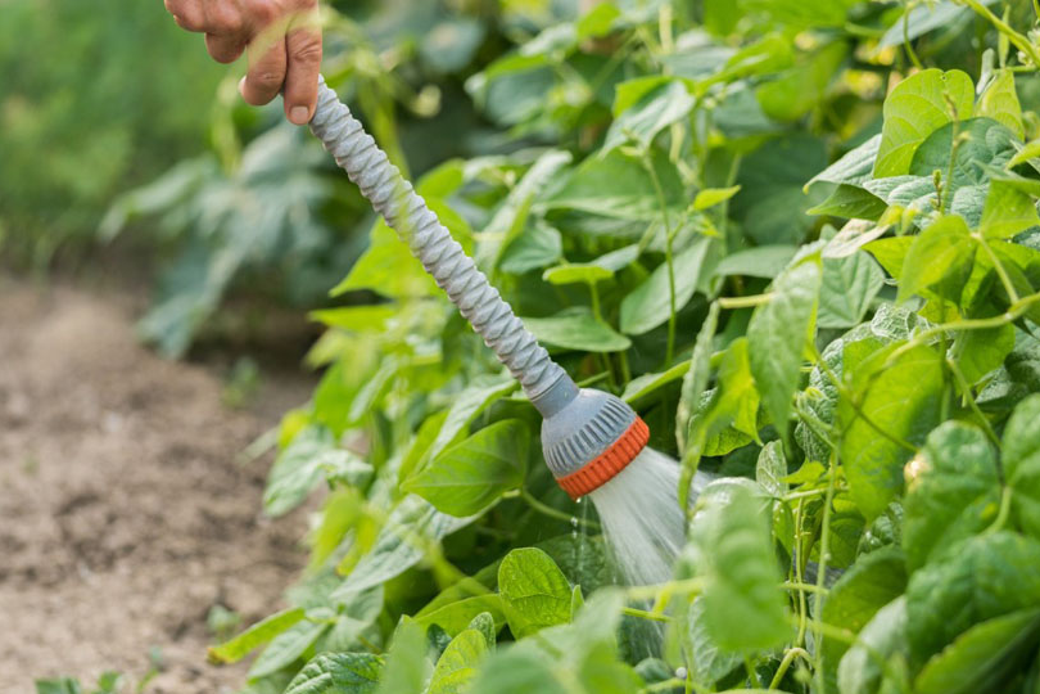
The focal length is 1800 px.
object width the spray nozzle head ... 5.9 centimeters
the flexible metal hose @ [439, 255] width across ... 2.4 centimeters
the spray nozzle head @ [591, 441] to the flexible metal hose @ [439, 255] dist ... 14.2 centimeters
